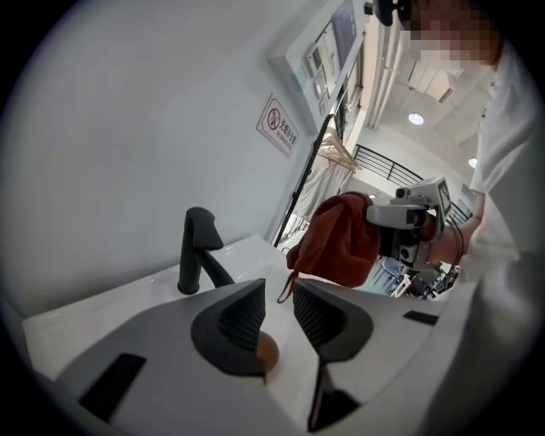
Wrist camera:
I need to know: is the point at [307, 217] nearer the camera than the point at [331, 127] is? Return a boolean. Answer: false
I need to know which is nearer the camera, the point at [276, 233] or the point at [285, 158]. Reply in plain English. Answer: Looks like the point at [285, 158].
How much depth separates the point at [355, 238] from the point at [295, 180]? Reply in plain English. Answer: Around 50.1 centimetres, I think.
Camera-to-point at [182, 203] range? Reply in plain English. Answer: Depth: 23.0 centimetres.
